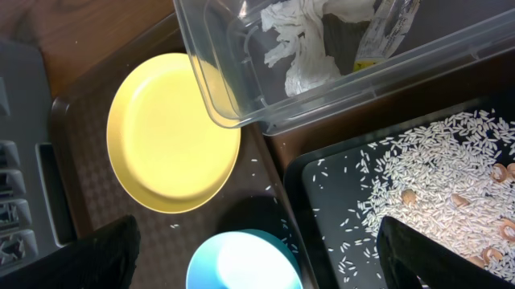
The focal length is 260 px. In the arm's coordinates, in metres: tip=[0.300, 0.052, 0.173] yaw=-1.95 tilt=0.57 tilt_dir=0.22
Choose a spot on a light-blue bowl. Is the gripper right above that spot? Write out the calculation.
Light-blue bowl: at (244, 259)
Where the gripper would land: (315, 183)
Offset right in the picture ≈ -0.077 m
Offset up in the picture ≈ -0.087 m
Picture right, in the arm's axes = (cos(yaw), sin(yaw)) = (cos(-1.95), sin(-1.95)) = (-0.370, -0.929)
Picture up, in the arm's axes = (-sin(yaw), cos(yaw)) = (0.929, -0.370)
Move = offset right · picture right + offset up · picture up = -0.077 · (-0.370, -0.929) + (-0.087) · (0.929, -0.370) = (-0.052, 0.104) m
New position = tip + move = (0.300, 0.052) + (-0.052, 0.104) = (0.248, 0.156) m
Distance to move = √((-0.052)² + 0.104²) = 0.116 m
Lined up (within 0.02 m)? 0.116 ≥ 0.02, so no
